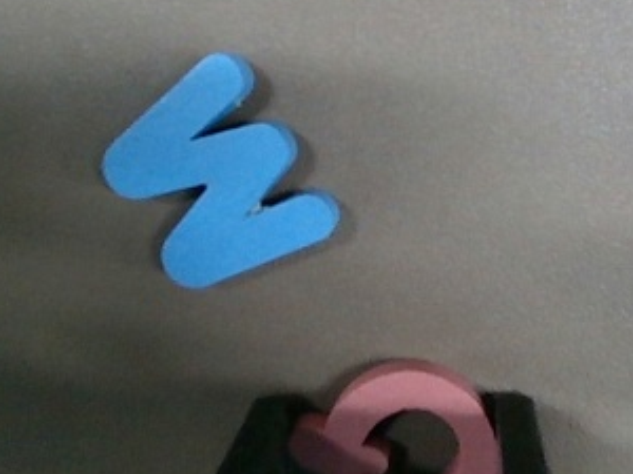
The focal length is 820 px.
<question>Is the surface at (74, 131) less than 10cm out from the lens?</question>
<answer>no</answer>
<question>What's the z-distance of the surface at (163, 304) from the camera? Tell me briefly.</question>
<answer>Seen from the camera, the surface at (163, 304) lies at a depth of 16.4cm.</answer>
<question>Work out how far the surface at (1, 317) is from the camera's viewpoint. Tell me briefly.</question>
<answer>The surface at (1, 317) is at a depth of 17.0cm.</answer>
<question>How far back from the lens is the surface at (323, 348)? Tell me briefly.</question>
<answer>Seen from the camera, the surface at (323, 348) lies at a depth of 16.0cm.</answer>
